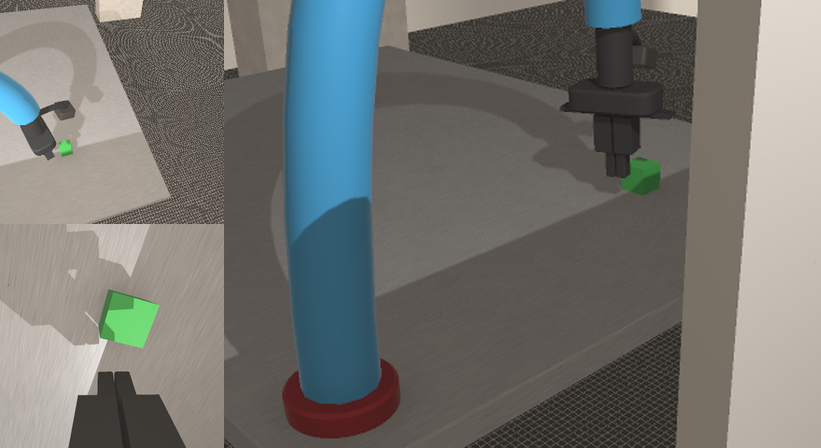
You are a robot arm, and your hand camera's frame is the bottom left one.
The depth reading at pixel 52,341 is 14.4 cm.
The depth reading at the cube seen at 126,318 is 11.1 cm.
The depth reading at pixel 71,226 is 11.6 cm.
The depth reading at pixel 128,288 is 13.7 cm.
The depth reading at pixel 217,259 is 13.8 cm.
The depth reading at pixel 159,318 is 14.9 cm.
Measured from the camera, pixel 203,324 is 15.7 cm away.
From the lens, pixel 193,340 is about 16.1 cm away.
